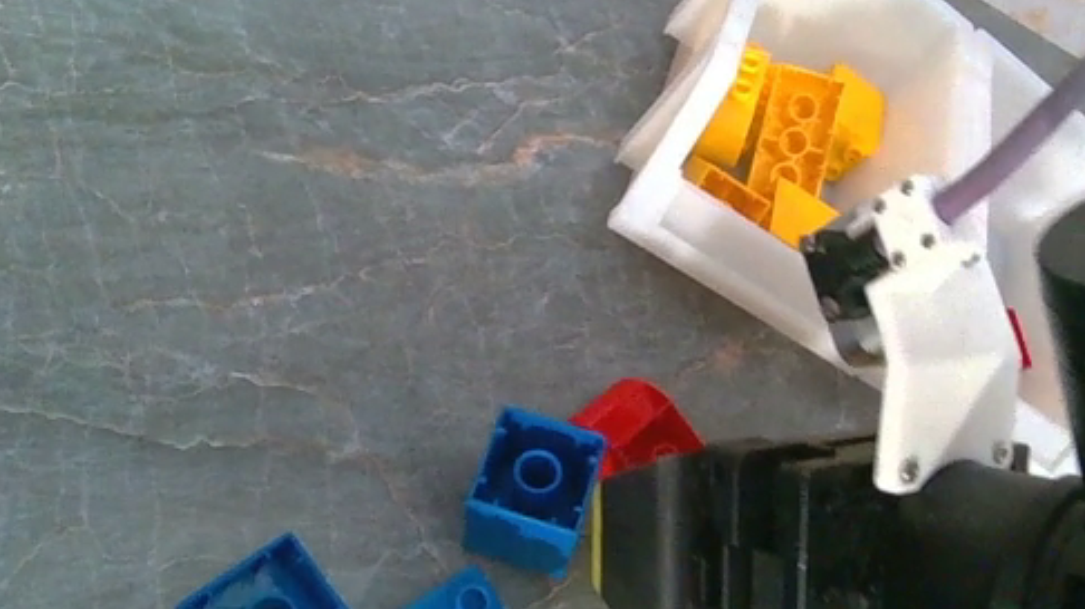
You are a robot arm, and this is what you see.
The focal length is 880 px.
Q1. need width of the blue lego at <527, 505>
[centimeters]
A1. 3.3

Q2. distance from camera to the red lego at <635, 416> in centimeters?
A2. 29.0

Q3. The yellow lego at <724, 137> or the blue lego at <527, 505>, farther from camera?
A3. yellow lego

